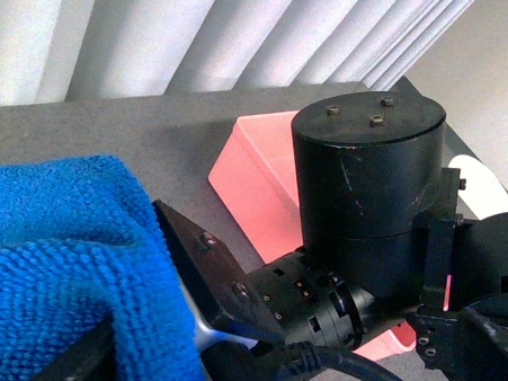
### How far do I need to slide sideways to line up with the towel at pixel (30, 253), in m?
0.053 m left

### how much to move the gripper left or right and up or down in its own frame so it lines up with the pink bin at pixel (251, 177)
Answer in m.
0.006 m left / 0.135 m down

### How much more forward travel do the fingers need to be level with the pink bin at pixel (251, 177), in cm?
40.2 cm

